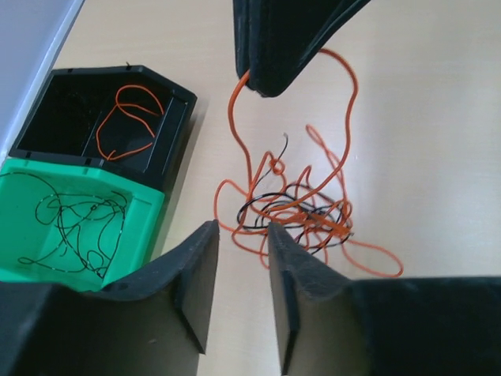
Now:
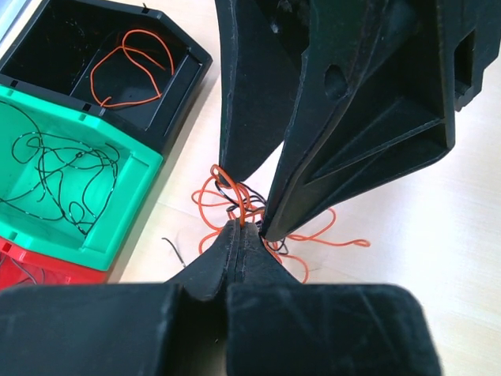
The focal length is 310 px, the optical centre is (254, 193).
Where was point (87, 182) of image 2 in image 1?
[100, 230]
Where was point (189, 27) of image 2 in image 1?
[175, 74]
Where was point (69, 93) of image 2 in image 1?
[79, 155]
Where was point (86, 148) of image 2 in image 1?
[99, 200]
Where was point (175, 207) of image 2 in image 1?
hidden
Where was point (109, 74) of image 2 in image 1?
[111, 131]
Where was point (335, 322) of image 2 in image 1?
on the gripper
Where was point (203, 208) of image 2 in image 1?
hidden
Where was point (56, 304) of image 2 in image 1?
on the gripper
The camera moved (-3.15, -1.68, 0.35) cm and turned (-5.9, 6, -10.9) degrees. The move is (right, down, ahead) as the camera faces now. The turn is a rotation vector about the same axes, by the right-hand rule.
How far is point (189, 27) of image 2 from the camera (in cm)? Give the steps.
Same point in image 1: (175, 74)
Lens distortion: small
Corrected for the turn = (175, 74) rotated by (5.9, -6, 10.9) degrees = (164, 14)
Parallax in x = 164 - 189 = -25 px
Pixels from centre = 164 - 254 = -90 px
Depth = (focal length × move right - pixels from centre × move ahead) / parallax = (310 × (-3.15) - (-90) × 0.35) / (-25) = (-976.5 - (-31.5)) / (-25) = -945 / (-25) = 37.8 cm
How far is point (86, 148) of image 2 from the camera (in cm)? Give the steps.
Same point in image 1: (99, 200)
Lens distortion: small
Corrected for the turn = (99, 200) rotated by (5.9, -6, 10.9) degrees = (59, 133)
Parallax in x = 59 - 86 = -27 px
Pixels from centre = 59 - 254 = -195 px
Depth = (focal length × move right - pixels from centre × move ahead) / parallax = (310 × (-3.15) - (-195) × 0.35) / (-27) = (-976.5 - (-68.25)) / (-27) = -908.25 / (-27) = 33.6 cm
